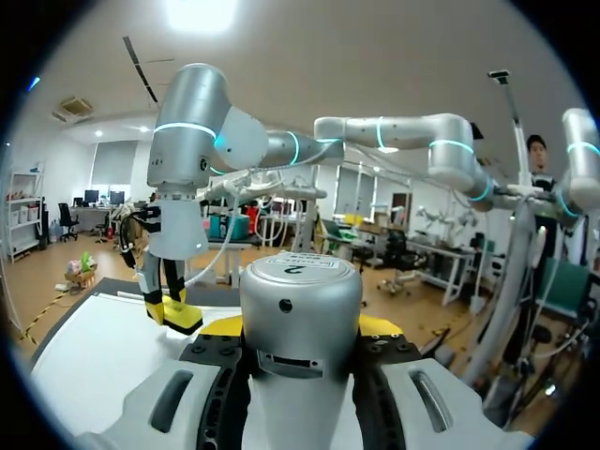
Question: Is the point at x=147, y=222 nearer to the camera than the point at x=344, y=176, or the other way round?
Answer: the point at x=147, y=222

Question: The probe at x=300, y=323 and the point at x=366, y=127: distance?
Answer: 0.6 meters

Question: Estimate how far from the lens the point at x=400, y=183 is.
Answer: 4.6 meters

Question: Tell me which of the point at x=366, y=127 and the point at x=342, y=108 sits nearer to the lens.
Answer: the point at x=366, y=127

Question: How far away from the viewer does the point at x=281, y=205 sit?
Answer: 4.4 meters

